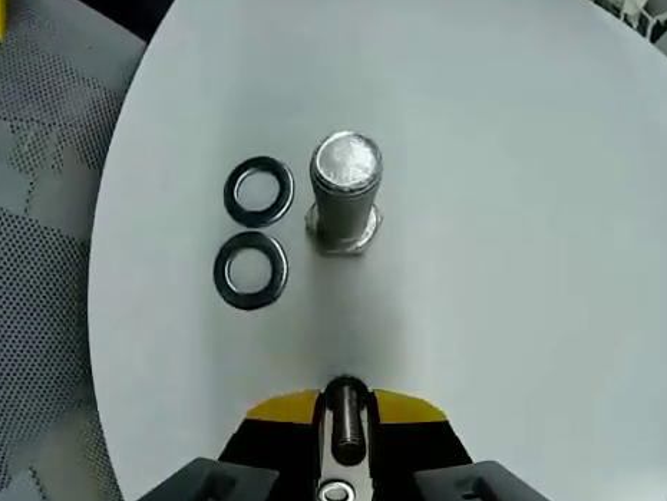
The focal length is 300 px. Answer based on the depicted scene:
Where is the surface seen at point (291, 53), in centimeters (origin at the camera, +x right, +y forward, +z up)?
(-2.6, 16.1, 12.5)

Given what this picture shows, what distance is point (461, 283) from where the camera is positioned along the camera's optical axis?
0.442 feet

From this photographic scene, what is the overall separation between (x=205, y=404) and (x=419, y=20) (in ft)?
0.908

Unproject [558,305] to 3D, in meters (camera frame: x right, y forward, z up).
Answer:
(0.124, 0.131, -0.029)

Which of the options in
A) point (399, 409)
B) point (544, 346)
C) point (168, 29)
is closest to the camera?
point (399, 409)

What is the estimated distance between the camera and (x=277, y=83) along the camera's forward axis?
6.17 inches

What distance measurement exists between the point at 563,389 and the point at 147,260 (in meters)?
0.244

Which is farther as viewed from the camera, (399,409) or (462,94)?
(462,94)

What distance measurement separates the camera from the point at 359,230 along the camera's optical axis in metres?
0.115

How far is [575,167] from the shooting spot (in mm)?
145

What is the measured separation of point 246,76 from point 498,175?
158 mm

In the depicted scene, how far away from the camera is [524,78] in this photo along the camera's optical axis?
157mm

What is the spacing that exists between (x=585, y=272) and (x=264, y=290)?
7.17 inches

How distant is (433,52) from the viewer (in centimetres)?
16.0

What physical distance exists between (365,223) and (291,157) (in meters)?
0.060

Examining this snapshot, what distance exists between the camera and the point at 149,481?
118mm

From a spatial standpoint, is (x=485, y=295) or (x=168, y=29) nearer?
(x=485, y=295)

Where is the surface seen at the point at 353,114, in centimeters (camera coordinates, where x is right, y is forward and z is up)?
(1.1, 15.1, 7.3)

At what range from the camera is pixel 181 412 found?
0.126m

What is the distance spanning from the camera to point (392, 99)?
6.02 inches

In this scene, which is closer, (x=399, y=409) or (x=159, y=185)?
(x=399, y=409)

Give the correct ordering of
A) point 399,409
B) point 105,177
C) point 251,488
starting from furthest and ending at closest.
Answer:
point 105,177 > point 399,409 > point 251,488
